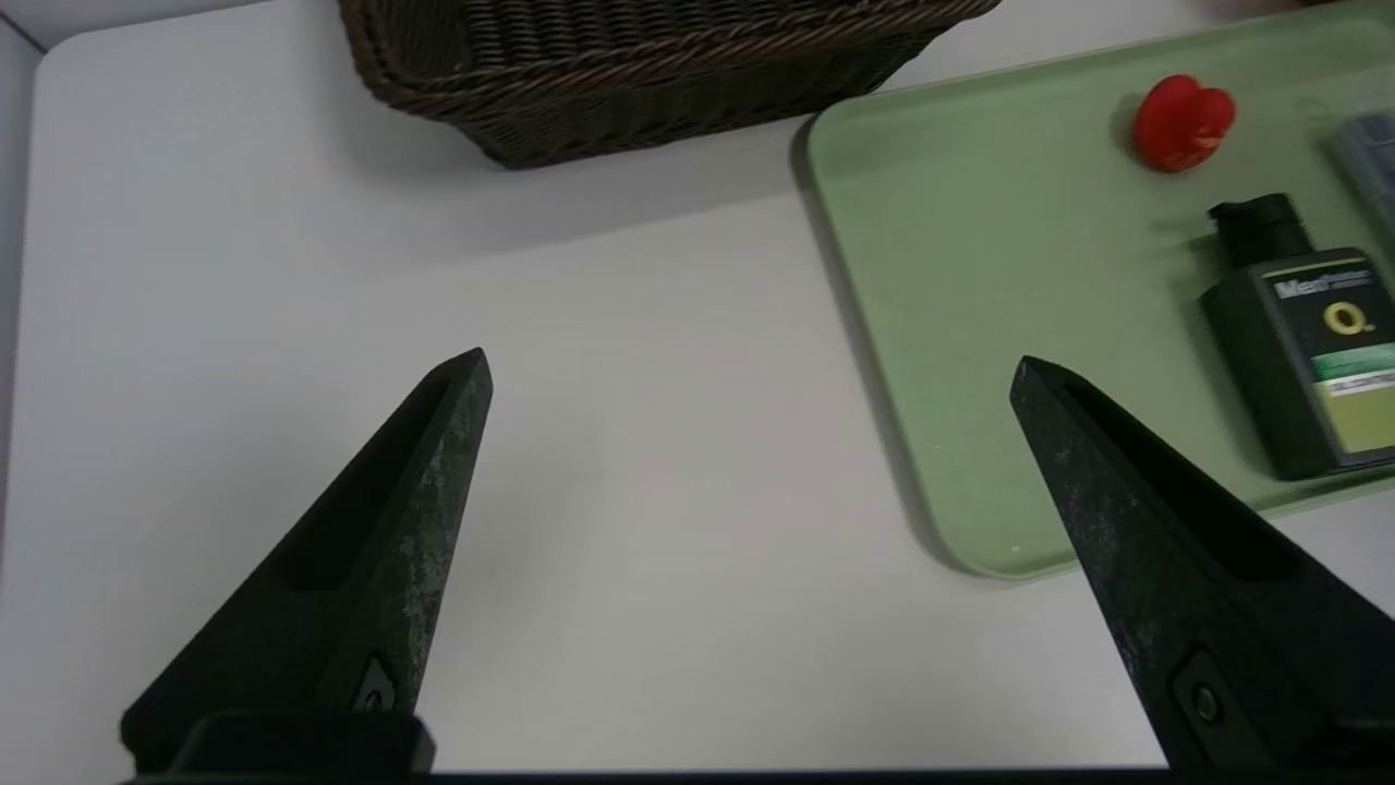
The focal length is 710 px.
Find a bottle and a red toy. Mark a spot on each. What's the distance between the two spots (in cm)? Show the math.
Bottle: pixel (1300, 306), depth ≈ 32.2 cm
Red toy: pixel (1184, 121), depth ≈ 36.2 cm
Offset across the image ≈ 10.5 cm
Depth offset = 36.2 − 32.2 = 4.0 cm
Total distance = √(offset across the image² + depth offset²) = √(10.5² + 4.0²) = 11.2 cm
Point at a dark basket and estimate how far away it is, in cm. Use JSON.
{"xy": [569, 80], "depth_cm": 29.2}
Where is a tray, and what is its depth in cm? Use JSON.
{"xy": [1029, 249], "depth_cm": 37.4}
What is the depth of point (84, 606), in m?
0.32
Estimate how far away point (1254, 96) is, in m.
0.41
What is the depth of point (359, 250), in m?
0.38
